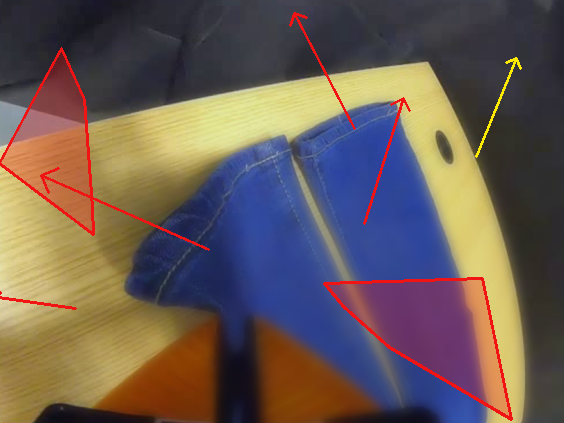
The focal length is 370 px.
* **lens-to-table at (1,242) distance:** 14.1 centimetres
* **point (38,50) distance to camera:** 58.4 centimetres
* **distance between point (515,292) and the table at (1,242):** 91.6 centimetres
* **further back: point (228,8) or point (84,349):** Point (228,8)
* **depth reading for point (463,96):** 62.1 centimetres
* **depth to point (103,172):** 18.6 centimetres
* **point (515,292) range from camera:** 71.5 centimetres
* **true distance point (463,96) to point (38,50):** 89.5 centimetres
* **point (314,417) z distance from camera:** 8.3 centimetres
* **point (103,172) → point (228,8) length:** 59.9 centimetres
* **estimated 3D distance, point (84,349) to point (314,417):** 13.3 centimetres
